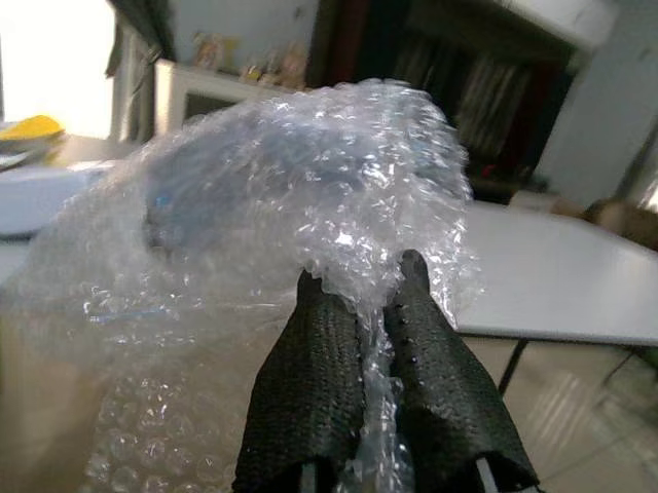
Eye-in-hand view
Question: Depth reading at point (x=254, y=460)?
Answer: ~2.3 in

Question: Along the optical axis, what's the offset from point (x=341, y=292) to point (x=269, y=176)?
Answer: ~1.3 in

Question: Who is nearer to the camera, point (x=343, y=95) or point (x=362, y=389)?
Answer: point (x=362, y=389)

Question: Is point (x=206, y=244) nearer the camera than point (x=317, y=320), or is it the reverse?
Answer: point (x=317, y=320)

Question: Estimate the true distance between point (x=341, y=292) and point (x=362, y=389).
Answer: ~0.8 in

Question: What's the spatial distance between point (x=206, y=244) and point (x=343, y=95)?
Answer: ~2.4 in

